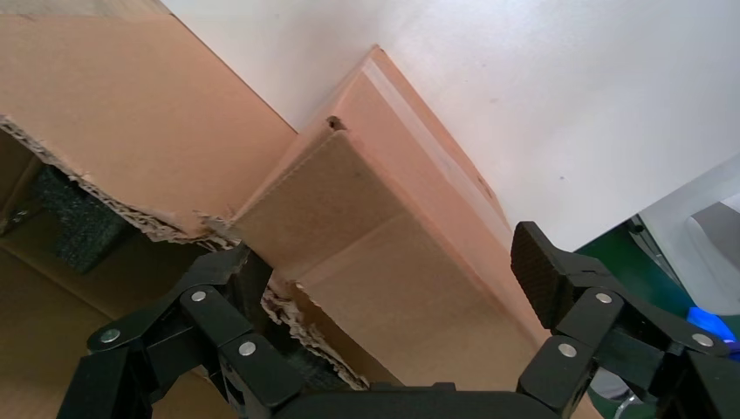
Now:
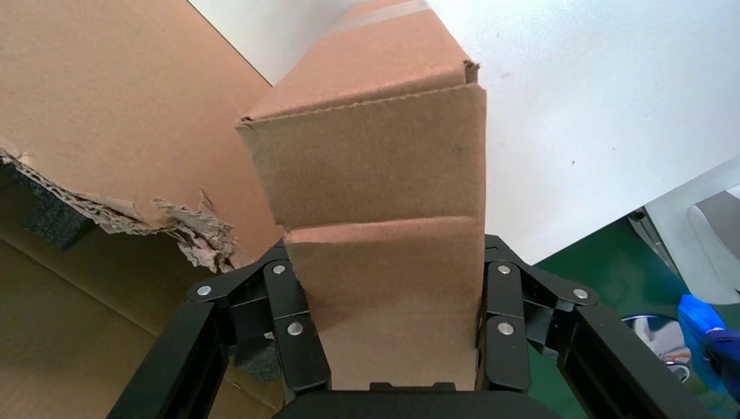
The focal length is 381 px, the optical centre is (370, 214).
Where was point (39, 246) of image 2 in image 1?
[62, 271]
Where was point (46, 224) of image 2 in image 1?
[71, 250]
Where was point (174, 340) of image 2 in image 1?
on the gripper
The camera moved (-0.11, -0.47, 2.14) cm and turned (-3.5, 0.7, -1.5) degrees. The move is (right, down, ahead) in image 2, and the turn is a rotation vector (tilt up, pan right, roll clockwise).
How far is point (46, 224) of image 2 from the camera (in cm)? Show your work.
Same point in image 1: (71, 250)
Lens distortion: small
Without the rotation = (71, 250) rotated by (3.5, -0.7, 1.5) degrees = (64, 219)
Shift in x = 64 − 46 = 18 px
Pixels from centre = 64 − 370 = -306 px
Depth = (focal length × move right − pixels from centre × move ahead) ÷ shift = (381 × (-0.11) − (-306) × 2.14) ÷ 18 = (-41.91 − (-654.84)) ÷ 18 = 612.93 ÷ 18 = 34.1 cm
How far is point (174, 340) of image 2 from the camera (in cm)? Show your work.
Same point in image 1: it moves with the camera, so can't triangulate
Depth by eye ≈ 9.5 cm
